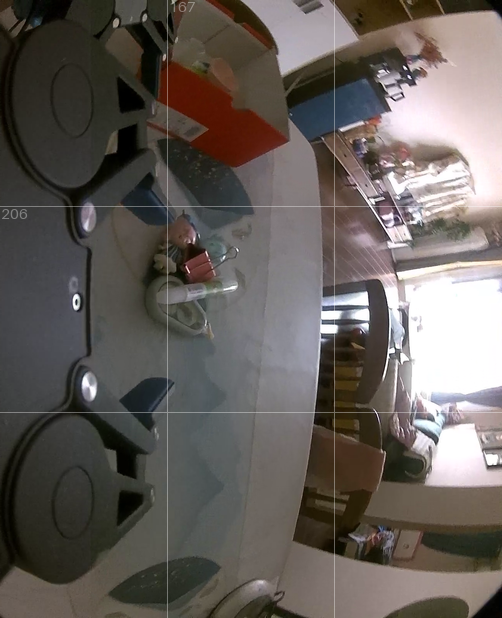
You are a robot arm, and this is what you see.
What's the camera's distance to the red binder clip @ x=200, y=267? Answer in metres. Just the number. 0.322
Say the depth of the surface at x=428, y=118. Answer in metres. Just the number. 1.974
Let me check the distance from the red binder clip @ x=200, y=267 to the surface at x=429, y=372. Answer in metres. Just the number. 4.753
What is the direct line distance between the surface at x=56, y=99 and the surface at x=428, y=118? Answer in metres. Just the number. 3.330
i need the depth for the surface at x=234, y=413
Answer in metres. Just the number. 0.376
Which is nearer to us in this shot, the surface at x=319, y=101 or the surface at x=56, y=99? surface at x=56, y=99
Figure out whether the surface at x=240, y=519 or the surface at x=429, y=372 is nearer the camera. surface at x=240, y=519
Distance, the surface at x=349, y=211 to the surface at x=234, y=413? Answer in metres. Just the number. 3.160
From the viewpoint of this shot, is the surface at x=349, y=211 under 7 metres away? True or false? True
